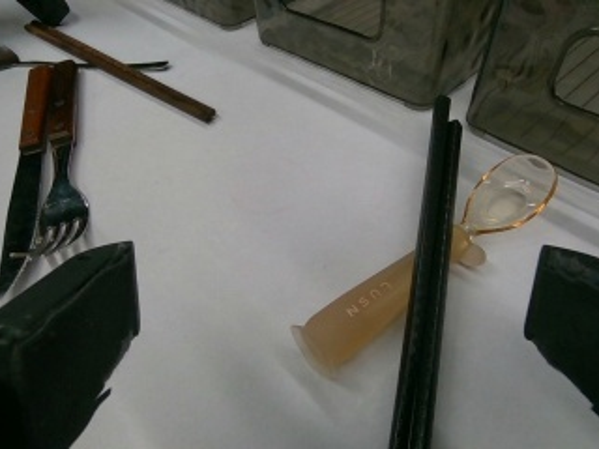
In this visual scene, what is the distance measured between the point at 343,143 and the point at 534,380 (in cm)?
13.7

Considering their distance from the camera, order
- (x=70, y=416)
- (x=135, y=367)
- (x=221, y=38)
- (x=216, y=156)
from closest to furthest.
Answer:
1. (x=70, y=416)
2. (x=135, y=367)
3. (x=216, y=156)
4. (x=221, y=38)

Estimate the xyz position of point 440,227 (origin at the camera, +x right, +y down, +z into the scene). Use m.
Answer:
(0.054, 0.001, 0.156)

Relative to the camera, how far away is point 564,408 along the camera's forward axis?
0.13 meters

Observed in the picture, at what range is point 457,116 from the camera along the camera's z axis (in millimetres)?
222

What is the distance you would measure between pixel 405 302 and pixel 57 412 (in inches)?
4.38

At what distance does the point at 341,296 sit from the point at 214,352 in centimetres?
5.0

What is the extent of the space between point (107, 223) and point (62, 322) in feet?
0.47

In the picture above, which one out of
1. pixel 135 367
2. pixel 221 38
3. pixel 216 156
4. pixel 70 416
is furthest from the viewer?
pixel 221 38

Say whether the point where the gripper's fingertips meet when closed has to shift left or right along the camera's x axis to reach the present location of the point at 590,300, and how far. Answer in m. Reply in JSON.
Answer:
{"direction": "right", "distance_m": 0.044}

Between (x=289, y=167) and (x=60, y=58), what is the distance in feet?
0.78

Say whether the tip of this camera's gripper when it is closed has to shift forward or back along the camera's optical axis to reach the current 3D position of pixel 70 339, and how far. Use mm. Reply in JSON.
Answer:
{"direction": "back", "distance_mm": 48}

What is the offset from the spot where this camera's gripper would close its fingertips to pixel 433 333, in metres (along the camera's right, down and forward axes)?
(0.037, 0.029, 0.021)

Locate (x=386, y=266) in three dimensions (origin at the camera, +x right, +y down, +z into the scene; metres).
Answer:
(0.035, 0.017, 0.165)

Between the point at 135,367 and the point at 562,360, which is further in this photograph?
the point at 135,367

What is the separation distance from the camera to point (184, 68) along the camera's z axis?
0.944ft

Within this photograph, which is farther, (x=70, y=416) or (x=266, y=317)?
(x=266, y=317)

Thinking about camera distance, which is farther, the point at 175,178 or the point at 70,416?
the point at 175,178

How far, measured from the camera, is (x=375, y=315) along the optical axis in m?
0.14

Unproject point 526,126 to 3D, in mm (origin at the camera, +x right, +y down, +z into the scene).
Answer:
(105, -46, 190)

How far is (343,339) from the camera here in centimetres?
13.4

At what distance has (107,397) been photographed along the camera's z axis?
0.455 ft

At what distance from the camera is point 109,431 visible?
5.17 inches

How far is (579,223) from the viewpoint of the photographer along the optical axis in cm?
17.2

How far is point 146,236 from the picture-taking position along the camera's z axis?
0.19 meters

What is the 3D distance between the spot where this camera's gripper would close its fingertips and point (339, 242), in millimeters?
63

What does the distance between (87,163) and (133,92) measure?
0.235 feet
